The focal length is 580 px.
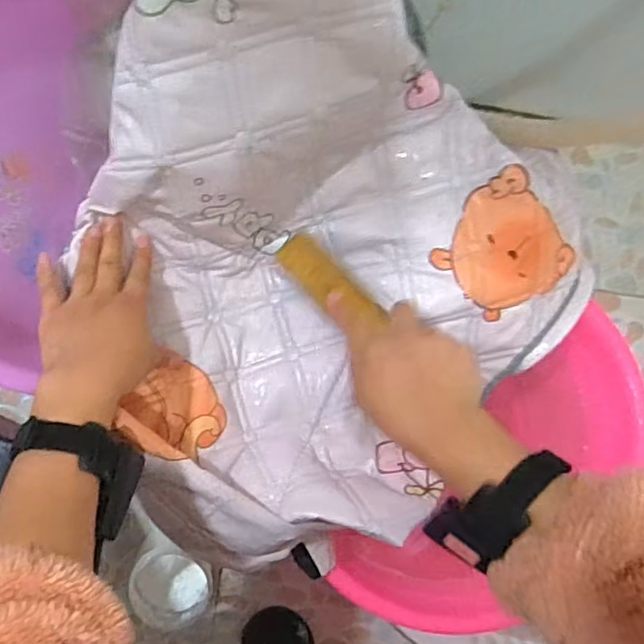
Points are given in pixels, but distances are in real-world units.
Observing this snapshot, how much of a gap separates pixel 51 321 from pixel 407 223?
0.304 m

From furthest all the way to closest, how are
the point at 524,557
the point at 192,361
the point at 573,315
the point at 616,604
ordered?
the point at 573,315 > the point at 192,361 > the point at 524,557 > the point at 616,604

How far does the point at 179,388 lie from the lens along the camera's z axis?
0.493 meters

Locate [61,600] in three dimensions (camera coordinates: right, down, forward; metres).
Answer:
(-0.125, 0.134, 0.252)

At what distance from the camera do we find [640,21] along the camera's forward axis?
52.4 centimetres

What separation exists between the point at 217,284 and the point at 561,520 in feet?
1.107

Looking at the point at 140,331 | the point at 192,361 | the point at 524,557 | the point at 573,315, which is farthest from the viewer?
the point at 573,315

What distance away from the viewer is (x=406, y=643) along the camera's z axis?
0.672m

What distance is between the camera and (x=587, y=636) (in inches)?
12.81

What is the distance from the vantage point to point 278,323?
21.23 inches

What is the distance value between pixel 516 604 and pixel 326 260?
0.295 metres

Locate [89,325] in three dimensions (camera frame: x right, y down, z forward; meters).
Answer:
(-0.178, 0.003, 0.422)

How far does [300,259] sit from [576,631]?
0.333 meters

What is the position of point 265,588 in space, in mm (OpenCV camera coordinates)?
(-67, 310, 644)

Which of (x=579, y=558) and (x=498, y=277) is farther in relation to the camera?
(x=498, y=277)

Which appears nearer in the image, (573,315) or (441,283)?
(441,283)

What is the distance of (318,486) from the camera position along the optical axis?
0.481m

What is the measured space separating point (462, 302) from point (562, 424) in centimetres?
23.1

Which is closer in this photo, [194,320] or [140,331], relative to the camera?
[140,331]

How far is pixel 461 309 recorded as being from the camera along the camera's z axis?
1.755 feet

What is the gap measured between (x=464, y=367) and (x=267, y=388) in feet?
0.566

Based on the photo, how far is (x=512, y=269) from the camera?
53.7 centimetres

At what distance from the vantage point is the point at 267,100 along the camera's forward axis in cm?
42.9
